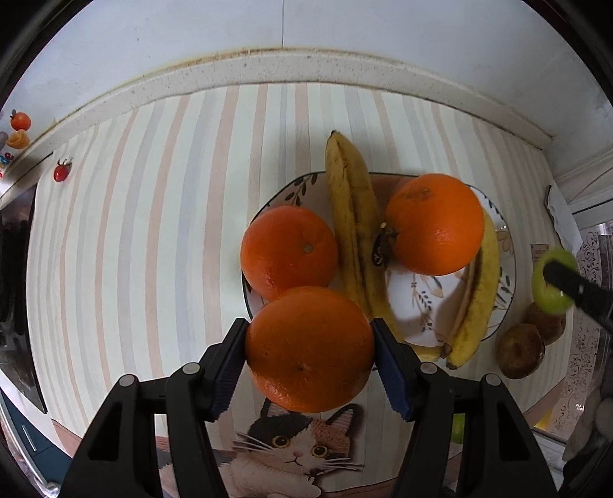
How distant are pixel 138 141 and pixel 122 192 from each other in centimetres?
6.5

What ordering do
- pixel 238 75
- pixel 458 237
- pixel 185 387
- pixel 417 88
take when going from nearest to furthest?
1. pixel 185 387
2. pixel 458 237
3. pixel 238 75
4. pixel 417 88

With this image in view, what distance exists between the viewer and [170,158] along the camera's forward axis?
0.19 meters

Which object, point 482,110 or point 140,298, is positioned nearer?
point 140,298

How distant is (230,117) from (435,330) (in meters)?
0.29

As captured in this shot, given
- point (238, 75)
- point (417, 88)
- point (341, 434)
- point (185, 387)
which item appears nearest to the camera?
point (185, 387)

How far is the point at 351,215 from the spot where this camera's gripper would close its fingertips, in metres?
0.07

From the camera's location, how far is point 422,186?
13.4 cm

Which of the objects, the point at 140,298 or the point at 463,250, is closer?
the point at 463,250

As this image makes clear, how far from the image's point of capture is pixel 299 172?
7.95 inches

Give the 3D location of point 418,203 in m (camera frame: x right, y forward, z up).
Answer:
(0.068, 0.132, 0.035)

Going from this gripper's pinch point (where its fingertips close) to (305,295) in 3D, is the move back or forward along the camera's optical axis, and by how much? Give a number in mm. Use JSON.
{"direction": "back", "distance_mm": 31}

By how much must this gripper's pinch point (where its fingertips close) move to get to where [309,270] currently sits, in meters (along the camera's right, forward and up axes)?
(0.001, 0.001, 0.029)

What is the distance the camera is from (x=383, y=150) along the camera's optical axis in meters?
0.21

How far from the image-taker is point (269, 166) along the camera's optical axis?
0.20 metres

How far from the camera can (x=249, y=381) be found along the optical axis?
0.17 meters

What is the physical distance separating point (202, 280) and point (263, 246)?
0.09 m

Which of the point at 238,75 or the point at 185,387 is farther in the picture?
the point at 238,75

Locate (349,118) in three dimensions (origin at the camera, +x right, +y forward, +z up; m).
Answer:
(0.044, 0.216, 0.151)

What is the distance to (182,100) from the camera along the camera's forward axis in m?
0.20

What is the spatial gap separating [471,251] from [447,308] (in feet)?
0.25

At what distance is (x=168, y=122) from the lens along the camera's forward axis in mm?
200

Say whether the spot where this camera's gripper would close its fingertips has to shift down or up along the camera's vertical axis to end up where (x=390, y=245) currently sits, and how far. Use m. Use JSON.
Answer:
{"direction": "up", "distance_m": 0.044}

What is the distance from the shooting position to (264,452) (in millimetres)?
163

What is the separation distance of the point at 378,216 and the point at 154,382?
0.519 feet

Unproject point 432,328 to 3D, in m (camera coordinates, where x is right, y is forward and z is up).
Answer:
(0.111, 0.183, -0.061)

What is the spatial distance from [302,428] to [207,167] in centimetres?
25.5
